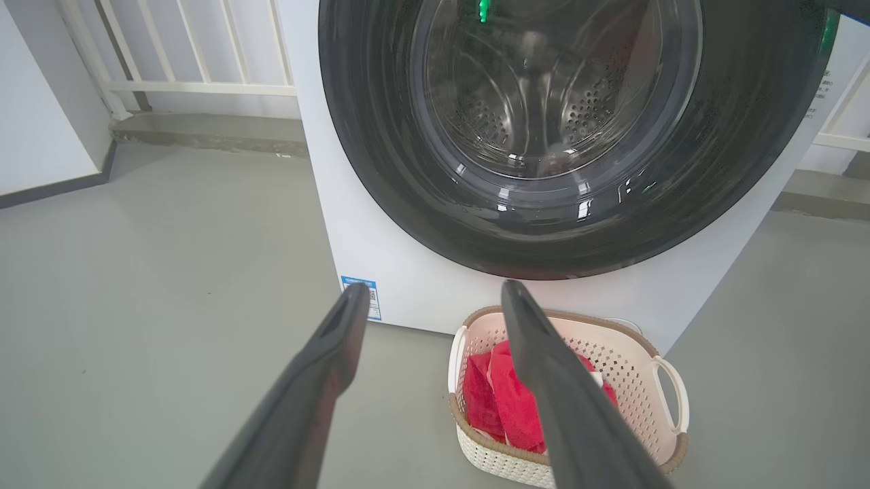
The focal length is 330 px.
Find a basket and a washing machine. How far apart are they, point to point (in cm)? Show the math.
Basket: pixel (614, 347), depth ≈ 50.3 cm
Washing machine: pixel (560, 141), depth ≈ 41.5 cm
Offset across the image ≈ 31.1 cm
Depth offset = 50.3 - 41.5 = 8.8 cm
Total distance = √(offset across the image² + depth offset²) = √(31.1² + 8.8²) = 32.3 cm
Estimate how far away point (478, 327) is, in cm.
52.4
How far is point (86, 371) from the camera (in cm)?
58.6
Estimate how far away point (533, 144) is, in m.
0.42
